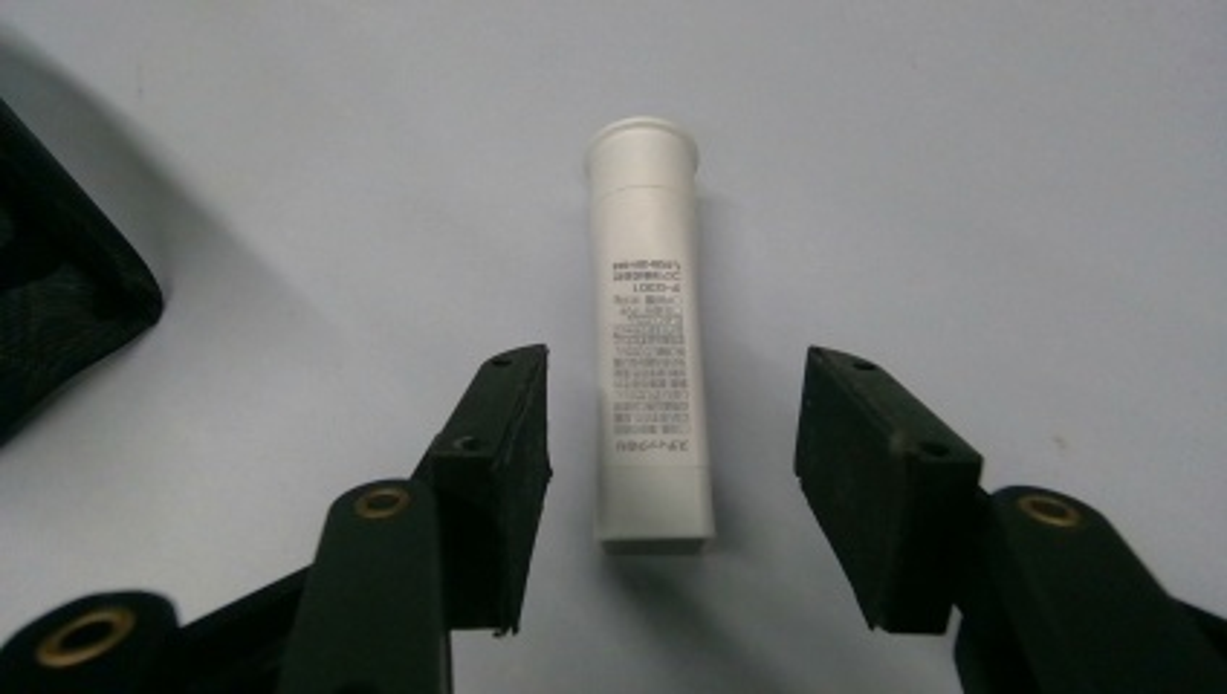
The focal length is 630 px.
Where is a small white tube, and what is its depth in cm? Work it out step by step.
Position in the image: (652, 333)
Endpoints: (597, 336), (698, 332)
Span in the image = √((698 − 597)² + (336 − 332)²) = 101 px
Actual span ≈ 1.9 cm
Distance = focal length × actual span ÷ span in the image = 630 × 1.9 ÷ 101 = 11.9 cm
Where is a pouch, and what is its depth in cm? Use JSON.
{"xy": [59, 319], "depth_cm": 12.9}
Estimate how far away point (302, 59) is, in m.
0.190
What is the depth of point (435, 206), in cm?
16.0
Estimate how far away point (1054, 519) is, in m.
0.064
